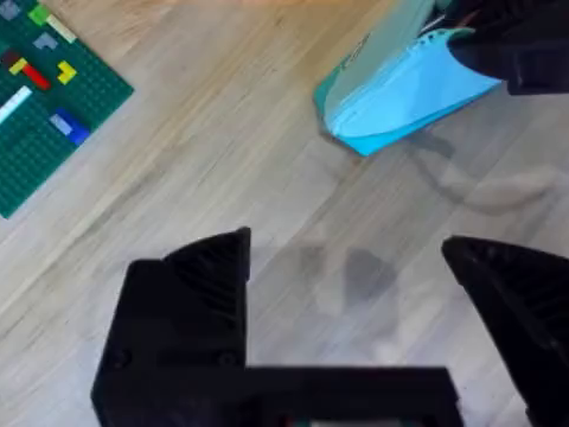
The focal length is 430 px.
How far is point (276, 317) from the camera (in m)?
0.37
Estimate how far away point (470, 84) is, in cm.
35.9
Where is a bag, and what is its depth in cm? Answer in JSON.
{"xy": [410, 96], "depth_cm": 34.3}
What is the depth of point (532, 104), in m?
0.41
